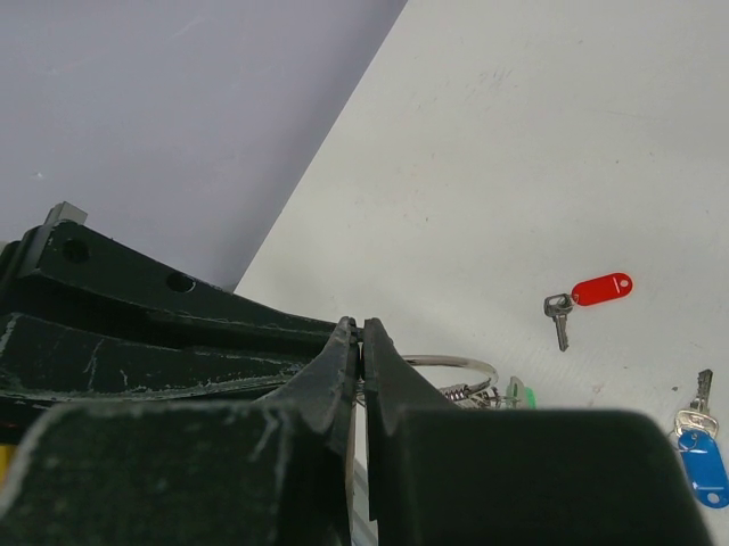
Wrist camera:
**Question:** Roughly how much farther back than pixel (680, 215) is pixel (461, 322) in centimetres? A rough figure will do. Use a full sentence.
**Answer:** Subtracting the depth of pixel (680, 215) from that of pixel (461, 322) gives 10 cm.

**Question:** What's the depth of pixel (670, 89) in this frame in centimetres? A rough figure will do. Use a full sentence.
**Answer:** The distance between the lens and pixel (670, 89) is 41 cm.

**Question:** Depth estimate for pixel (41, 385), please. In centimetres, please. A rough figure will do. Use a full sentence.
**Answer:** From where the picture was taken, pixel (41, 385) is about 12 cm away.

**Question:** Is pixel (370, 240) out past 120 cm from the camera?
**Answer:** No.

**Question:** Can you tell how far pixel (426, 132) is from the camera in centimetres? A rough figure will do. Use a full sentence.
**Answer:** Looking through the camera, pixel (426, 132) is about 60 cm away.

